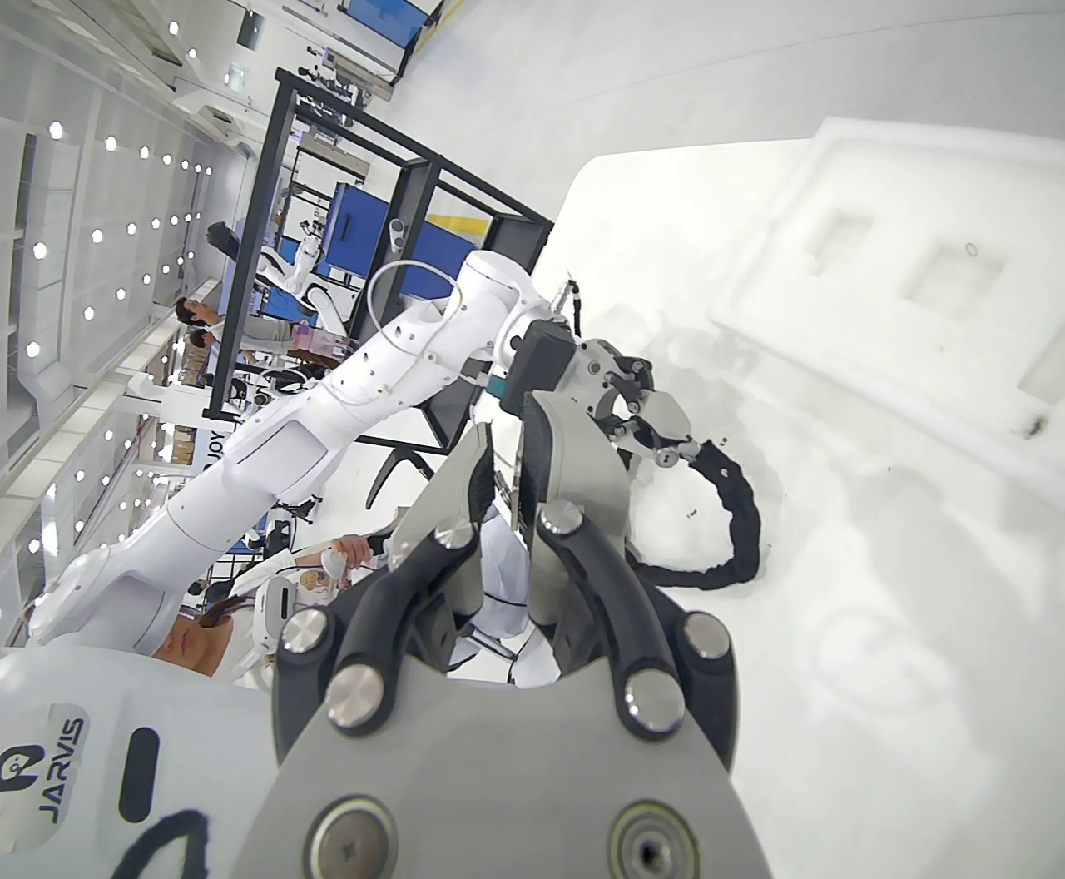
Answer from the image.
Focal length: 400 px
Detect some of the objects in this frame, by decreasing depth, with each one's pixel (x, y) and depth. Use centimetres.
- blue panel: [357, 216], 191.7 cm
- black metal frame: [517, 231], 123.5 cm

